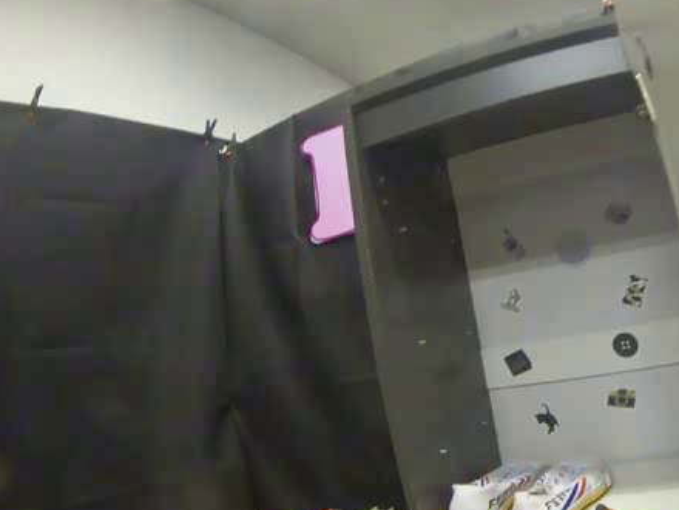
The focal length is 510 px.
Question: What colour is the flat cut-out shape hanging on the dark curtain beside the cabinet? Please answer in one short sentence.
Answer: The cut-out shape is pink.

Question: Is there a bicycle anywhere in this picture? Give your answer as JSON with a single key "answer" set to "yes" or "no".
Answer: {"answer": "no"}

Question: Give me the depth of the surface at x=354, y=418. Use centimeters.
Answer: From the viewpoint of this photo, the surface at x=354, y=418 is 97.7 cm away.

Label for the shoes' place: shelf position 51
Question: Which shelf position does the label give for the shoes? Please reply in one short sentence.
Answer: The label gives shelf position 51.

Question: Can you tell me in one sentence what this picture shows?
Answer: It shows a tilted view of an open dark cabinet with small pictures on its back panel and a pair of white shoes at the bottom, next to black cloth held up by clips with a pink cut-out on it.

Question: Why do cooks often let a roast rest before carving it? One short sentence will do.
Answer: Resting helps the meat hold on to its juices when it is carved.

